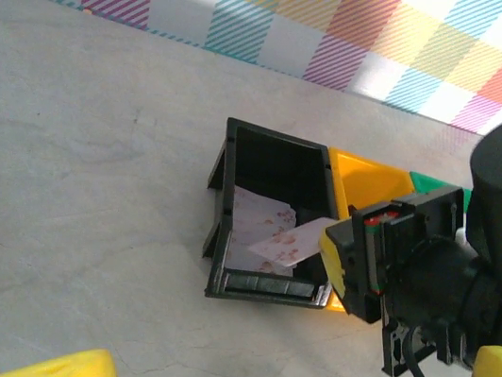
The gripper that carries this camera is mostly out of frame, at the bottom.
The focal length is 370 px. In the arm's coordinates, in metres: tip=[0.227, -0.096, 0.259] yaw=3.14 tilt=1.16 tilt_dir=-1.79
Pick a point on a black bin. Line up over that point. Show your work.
Black bin: at (282, 167)
Going straight down, the gripper lands: below the picture
Error right in the picture ≈ 0.081 m
Error up in the picture ≈ 0.293 m
Picture right, in the arm's axes = (cos(yaw), sin(yaw)) = (cos(3.14), sin(3.14)) = (-1.000, 0.002)
Picture up, in the arm's axes = (-sin(yaw), cos(yaw)) = (-0.002, -1.000)
Move = error right × picture right + error up × picture up = 0.081 × (-1.000, 0.002) + 0.293 × (-0.002, -1.000) = (-0.082, -0.293) m
Goal = tip + move = (0.227, -0.096) + (-0.082, -0.293) = (0.145, -0.389) m
Length of the move = √((-0.082)² + (-0.293)²) = 0.304 m
Lined up before the move (within 0.02 m)? 0.304 ≥ 0.02, so no
